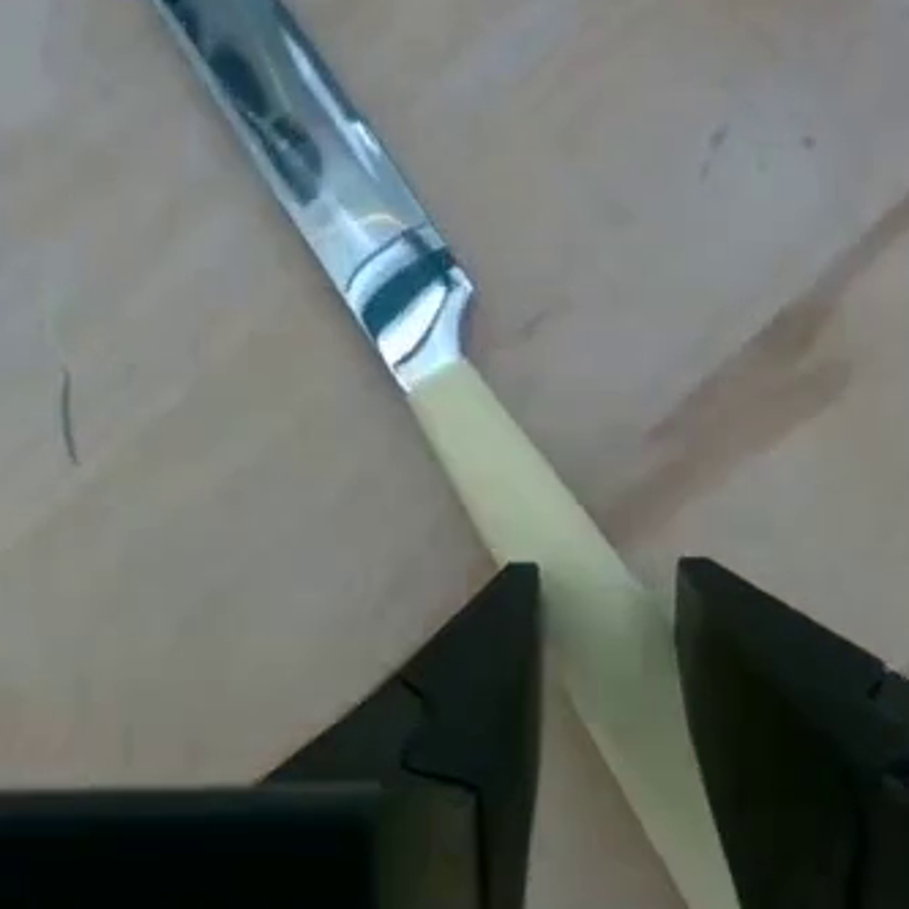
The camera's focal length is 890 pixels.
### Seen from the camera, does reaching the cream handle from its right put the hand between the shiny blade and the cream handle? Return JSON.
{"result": "no"}

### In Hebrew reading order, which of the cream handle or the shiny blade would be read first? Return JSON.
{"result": "the cream handle"}

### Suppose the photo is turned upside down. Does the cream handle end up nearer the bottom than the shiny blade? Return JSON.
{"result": "no"}

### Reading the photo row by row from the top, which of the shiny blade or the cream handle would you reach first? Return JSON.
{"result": "the shiny blade"}

